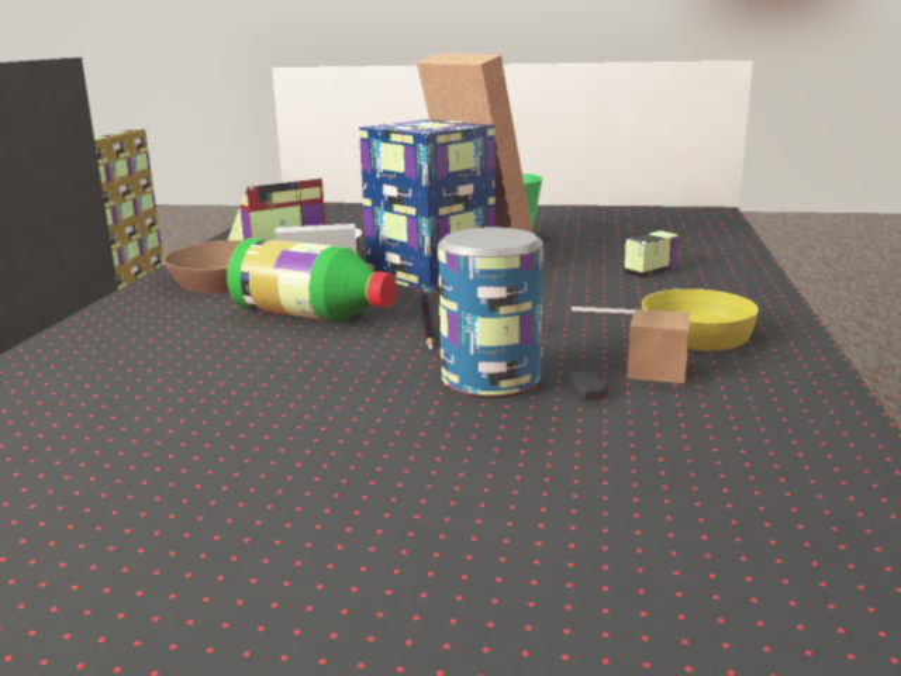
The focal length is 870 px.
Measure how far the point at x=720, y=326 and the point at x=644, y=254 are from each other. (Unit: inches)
8.7 inches
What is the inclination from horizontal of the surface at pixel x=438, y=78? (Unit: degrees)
75 deg
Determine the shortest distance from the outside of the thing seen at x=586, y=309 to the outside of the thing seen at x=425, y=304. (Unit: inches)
5.1 inches
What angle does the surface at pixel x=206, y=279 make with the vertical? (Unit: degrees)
28 deg
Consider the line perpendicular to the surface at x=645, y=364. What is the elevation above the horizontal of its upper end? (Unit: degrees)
0 deg
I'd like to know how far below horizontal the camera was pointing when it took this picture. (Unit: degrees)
20 deg
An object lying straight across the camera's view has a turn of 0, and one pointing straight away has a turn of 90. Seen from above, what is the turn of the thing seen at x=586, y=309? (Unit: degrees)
13 deg
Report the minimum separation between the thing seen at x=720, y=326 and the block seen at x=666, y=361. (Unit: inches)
1.1 inches
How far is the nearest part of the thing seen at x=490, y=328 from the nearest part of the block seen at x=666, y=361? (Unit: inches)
2.6 inches
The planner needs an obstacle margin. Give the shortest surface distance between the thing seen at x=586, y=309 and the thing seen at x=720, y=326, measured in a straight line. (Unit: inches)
0.5 inches
